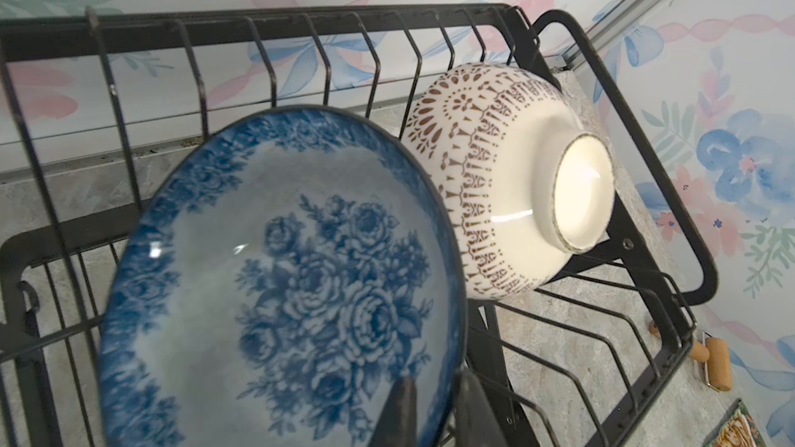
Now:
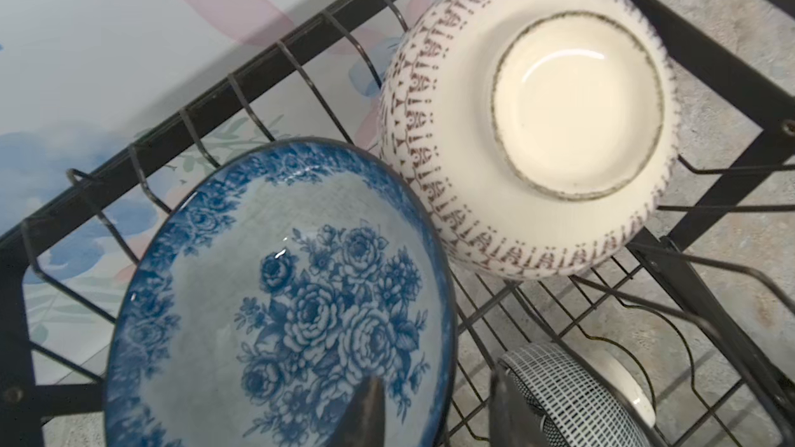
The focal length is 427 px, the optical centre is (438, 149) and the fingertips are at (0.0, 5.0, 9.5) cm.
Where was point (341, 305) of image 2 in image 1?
[344, 279]
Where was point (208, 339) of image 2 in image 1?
[208, 298]
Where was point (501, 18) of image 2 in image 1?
[552, 116]
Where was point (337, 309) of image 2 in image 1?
[340, 282]
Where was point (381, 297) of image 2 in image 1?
[387, 277]
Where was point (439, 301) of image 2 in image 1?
[448, 295]
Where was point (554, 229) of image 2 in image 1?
[535, 265]
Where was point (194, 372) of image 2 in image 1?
[191, 330]
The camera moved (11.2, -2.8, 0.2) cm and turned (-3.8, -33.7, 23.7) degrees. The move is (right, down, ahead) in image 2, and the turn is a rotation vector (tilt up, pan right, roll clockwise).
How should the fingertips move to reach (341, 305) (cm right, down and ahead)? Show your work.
Match in image 1: (344, 279)
Lens distortion: small
Corrected for the turn = (344, 279) rotated by (3.8, 33.7, -23.7) degrees = (657, 231)
Disparity in x = 657 − 341 = 316 px
Pixels from centre = 657 − 438 = 219 px
Depth = (focal length × move right − pixels from centre × move ahead) / disparity = (427 × 11.2 − 219 × 0.2) / 316 = (4782.4 − 43.8) / 316 = 4738.6 / 316 = 15.0 cm
Right of the camera ≈ -3.4 cm
Down from the camera ≈ 5.1 cm
From the fingertips = (right, down, depth) − fingertips = (-3.4, 5.1, 15.0) − (0.0, 5.0, 9.5) = (-3.4, 0.1, 5.5) cm
Between the fingers? no
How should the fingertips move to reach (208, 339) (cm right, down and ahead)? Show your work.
Match in image 1: (208, 298)
Lens distortion: small
Corrected for the turn = (208, 298) rotated by (3.8, 33.7, -23.7) degrees = (537, 278)
Disparity in x = 537 − 208 = 329 px
Pixels from centre = 537 − 438 = 99 px
Depth = (focal length × move right − pixels from centre × move ahead) / disparity = (427 × 11.2 − 99 × 0.2) / 329 = (4782.4 − 19.8) / 329 = 4762.6 / 329 = 14.5 cm
Right of the camera ≈ -7.8 cm
Down from the camera ≈ 6.0 cm
From the fingertips = (right, down, depth) − fingertips = (-7.8, 6.0, 14.5) − (0.0, 5.0, 9.5) = (-7.8, 1.0, 5.0) cm
Between the fingers? no
